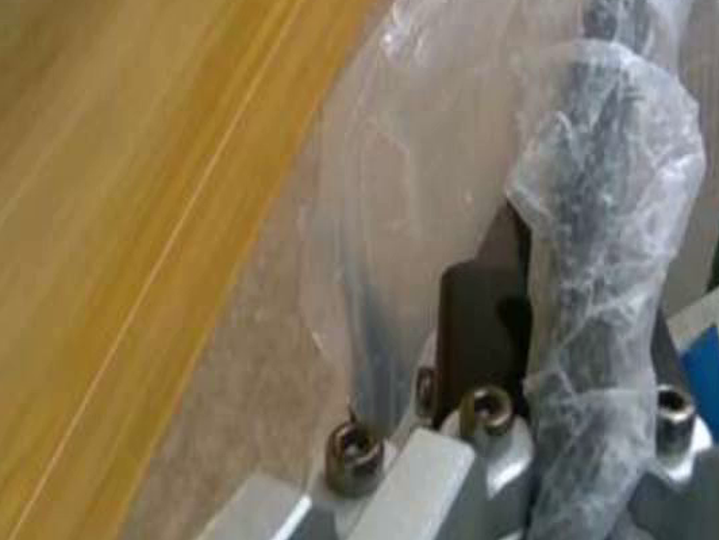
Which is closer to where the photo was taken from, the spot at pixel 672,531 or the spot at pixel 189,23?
The spot at pixel 672,531.
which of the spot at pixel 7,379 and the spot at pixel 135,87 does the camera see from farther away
The spot at pixel 135,87.
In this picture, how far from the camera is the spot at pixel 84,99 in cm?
52.4 cm.
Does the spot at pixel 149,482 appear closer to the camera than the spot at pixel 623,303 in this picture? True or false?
False.
